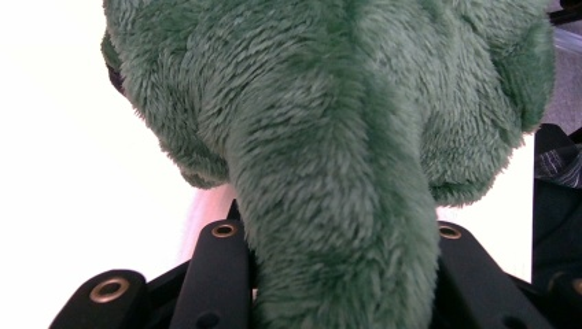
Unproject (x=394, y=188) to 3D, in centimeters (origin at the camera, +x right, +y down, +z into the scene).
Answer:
(2.2, 0.5, 6.2)

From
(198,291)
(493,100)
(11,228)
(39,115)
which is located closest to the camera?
(198,291)

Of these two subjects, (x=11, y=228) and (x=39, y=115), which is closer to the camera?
(x=11, y=228)

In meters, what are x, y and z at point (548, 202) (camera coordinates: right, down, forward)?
(0.276, 0.040, 0.317)

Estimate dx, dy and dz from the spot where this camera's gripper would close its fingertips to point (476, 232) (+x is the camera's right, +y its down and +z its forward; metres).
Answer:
(0.123, 0.041, 0.097)

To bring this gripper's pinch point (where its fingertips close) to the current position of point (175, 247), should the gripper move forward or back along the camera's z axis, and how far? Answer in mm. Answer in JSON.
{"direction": "forward", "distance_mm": 74}

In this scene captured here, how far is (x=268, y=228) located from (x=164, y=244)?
147 millimetres

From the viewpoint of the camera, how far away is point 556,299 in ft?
0.213

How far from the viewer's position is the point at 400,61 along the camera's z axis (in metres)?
0.072

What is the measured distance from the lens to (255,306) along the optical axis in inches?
2.53

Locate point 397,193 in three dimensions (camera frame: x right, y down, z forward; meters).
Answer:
(0.022, 0.006, 0.062)

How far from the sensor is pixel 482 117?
8.6cm

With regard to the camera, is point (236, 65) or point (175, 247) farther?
point (175, 247)

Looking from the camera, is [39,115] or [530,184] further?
[530,184]

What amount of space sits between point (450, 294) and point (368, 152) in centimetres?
3.3

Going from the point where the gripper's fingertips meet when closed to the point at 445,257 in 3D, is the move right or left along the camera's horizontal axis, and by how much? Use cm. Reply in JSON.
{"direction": "right", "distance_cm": 2.6}

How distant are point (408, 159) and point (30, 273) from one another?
22.1 cm

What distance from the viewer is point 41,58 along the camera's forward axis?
216 mm

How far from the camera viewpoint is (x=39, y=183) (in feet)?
0.626

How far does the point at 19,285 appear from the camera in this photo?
0.174 meters

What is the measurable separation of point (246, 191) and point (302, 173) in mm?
15

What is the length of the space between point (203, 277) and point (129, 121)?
181mm

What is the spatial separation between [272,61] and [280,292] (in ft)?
0.169

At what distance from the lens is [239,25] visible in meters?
0.071

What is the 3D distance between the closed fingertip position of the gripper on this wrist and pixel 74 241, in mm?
165

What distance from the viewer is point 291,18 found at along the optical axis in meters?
0.069

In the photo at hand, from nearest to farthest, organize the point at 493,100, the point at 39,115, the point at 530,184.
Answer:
the point at 493,100, the point at 39,115, the point at 530,184
